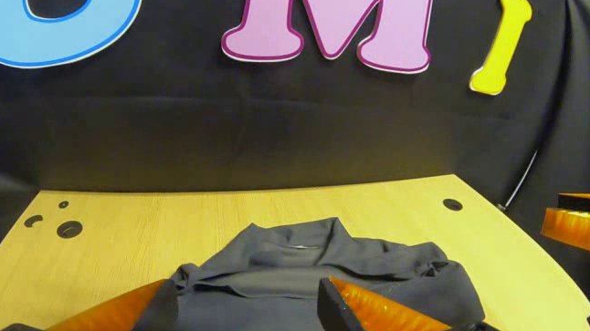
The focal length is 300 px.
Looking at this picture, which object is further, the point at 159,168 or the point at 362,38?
the point at 159,168

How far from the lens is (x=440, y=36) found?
426 mm

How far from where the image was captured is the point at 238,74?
395 millimetres

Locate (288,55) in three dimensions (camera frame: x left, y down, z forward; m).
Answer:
(0.005, -0.178, 0.391)

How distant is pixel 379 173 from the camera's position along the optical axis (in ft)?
2.127

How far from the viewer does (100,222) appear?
44.9 centimetres

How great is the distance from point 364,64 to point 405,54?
0.264 feet

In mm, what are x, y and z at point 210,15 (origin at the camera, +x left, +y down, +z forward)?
(103, -222, 322)

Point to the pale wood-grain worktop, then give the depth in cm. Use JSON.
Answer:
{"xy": [484, 249], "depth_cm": 51.9}

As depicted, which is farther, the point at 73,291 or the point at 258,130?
the point at 258,130

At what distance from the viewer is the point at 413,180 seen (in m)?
0.710

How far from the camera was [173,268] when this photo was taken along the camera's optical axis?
0.400m

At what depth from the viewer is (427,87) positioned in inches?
19.61

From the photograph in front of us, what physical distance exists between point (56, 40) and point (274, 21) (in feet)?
0.999

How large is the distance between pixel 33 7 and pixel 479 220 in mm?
967

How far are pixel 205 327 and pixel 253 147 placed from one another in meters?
0.342

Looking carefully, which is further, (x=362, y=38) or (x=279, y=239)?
(x=279, y=239)

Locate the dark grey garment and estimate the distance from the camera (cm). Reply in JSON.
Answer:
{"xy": [292, 294], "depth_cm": 35.4}

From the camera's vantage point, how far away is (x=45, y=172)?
0.430m
